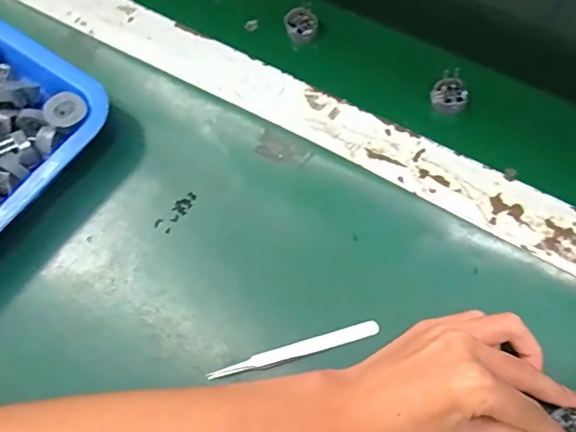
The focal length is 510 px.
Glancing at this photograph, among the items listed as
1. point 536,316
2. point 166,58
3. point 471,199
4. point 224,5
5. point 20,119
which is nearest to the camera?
point 536,316

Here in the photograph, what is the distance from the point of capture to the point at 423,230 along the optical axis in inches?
13.79

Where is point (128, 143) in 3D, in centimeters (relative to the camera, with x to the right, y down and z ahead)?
(-12.3, -5.6, 42.2)

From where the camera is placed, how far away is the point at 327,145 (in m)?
0.393

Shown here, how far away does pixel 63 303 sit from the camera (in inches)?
15.06

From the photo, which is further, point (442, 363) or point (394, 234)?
point (394, 234)

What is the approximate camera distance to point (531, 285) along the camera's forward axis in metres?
0.326

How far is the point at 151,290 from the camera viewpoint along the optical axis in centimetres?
37.0

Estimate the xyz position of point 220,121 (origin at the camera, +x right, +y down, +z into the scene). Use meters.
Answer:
(-0.051, -0.074, 0.414)

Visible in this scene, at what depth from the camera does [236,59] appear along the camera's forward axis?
441mm

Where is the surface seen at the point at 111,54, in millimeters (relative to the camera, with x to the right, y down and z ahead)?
(-147, -137, 461)

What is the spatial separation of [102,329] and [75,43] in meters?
0.253

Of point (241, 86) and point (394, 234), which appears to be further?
point (241, 86)

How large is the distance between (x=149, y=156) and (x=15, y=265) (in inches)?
5.03

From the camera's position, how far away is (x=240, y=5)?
49.7 cm

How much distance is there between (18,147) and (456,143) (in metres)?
0.418

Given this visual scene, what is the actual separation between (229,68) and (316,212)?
155mm

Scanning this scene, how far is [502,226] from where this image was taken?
347mm

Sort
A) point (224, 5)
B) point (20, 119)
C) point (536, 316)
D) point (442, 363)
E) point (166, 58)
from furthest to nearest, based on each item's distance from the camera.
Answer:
point (224, 5) → point (166, 58) → point (20, 119) → point (536, 316) → point (442, 363)

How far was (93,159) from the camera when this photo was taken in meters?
0.417

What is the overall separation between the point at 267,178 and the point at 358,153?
7.3 centimetres

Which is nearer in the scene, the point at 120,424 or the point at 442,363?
the point at 442,363

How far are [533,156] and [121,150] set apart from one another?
0.400 m
